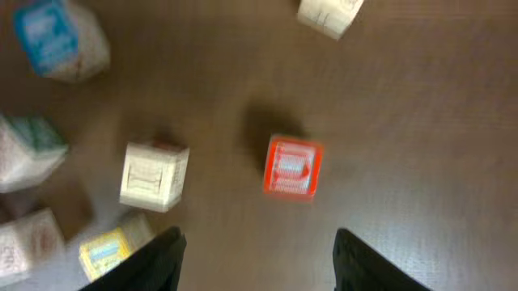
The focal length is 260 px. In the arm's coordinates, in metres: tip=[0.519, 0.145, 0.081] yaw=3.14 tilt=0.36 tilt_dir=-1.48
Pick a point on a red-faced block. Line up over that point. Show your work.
Red-faced block: at (291, 166)
Where the gripper would land: (261, 185)
Offset right in the picture ≈ 0.018 m
Offset up in the picture ≈ 0.018 m
Picture right, in the arm's axes = (cos(yaw), sin(yaw)) = (cos(3.14), sin(3.14)) = (-1.000, 0.002)
Picture up, in the arm's axes = (-sin(yaw), cos(yaw)) = (-0.002, -1.000)
Move = offset right × picture right + offset up × picture up = 0.018 × (-1.000, 0.002) + 0.018 × (-0.002, -1.000) = (-0.018, -0.018) m
New position = tip + move = (0.519, 0.145) + (-0.018, -0.018) = (0.501, 0.127) m
Length of the move = √((-0.018)² + (-0.018)²) = 0.025 m
Lined up before the move (within 0.02 m)? 0.025 ≥ 0.02, so no
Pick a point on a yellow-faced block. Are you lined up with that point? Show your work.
Yellow-faced block: at (109, 250)
Where the gripper would land: (261, 185)
Offset right in the picture ≈ -0.093 m
Offset up in the picture ≈ -0.036 m
Picture right, in the arm's axes = (cos(yaw), sin(yaw)) = (cos(3.14), sin(3.14)) = (-1.000, 0.002)
Picture up, in the arm's axes = (-sin(yaw), cos(yaw)) = (-0.002, -1.000)
Move = offset right × picture right + offset up × picture up = -0.093 × (-1.000, 0.002) + (-0.036) × (-0.002, -1.000) = (0.093, 0.036) m
New position = tip + move = (0.519, 0.145) + (0.093, 0.036) = (0.612, 0.181) m
Length of the move = √(0.093² + 0.036²) = 0.100 m
Lined up (within 0.02 m)? 0.100 ≥ 0.02, so no
